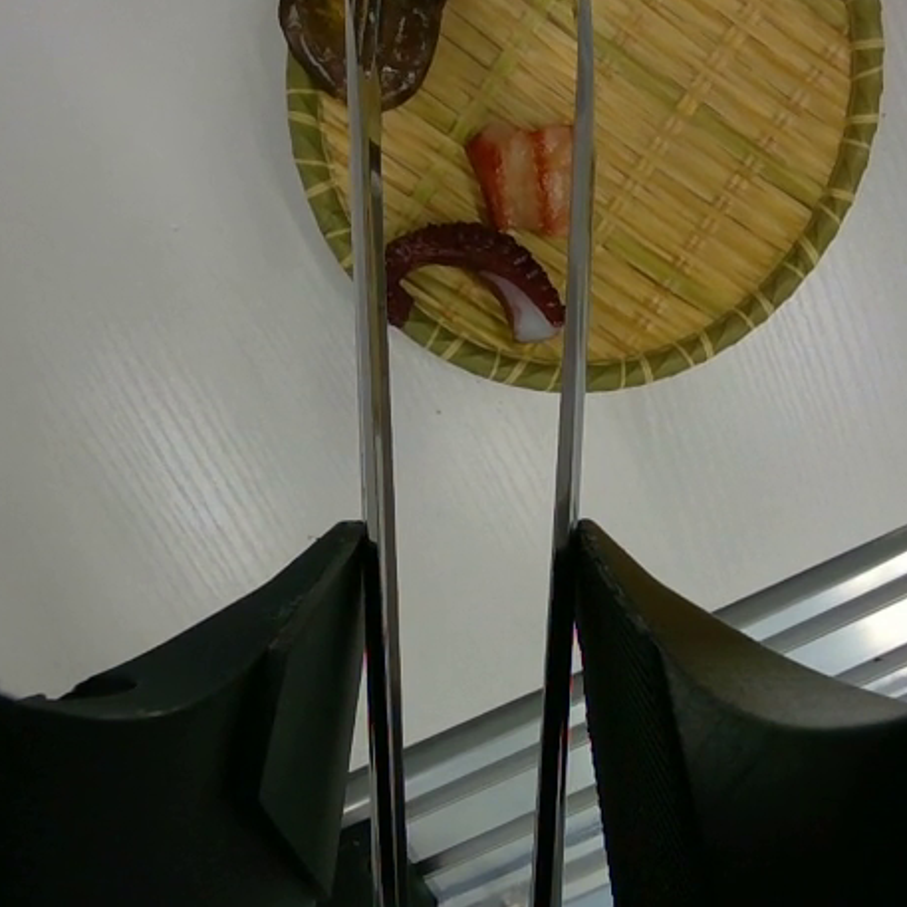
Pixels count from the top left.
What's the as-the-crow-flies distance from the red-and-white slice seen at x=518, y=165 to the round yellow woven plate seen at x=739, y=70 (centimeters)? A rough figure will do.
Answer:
7 cm
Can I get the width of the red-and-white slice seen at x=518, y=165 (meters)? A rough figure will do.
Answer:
0.03 m
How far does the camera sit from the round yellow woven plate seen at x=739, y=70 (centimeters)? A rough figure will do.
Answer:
24 cm
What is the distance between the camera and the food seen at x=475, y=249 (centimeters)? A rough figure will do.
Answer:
24 cm
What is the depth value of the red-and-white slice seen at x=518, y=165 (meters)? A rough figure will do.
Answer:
0.24 m
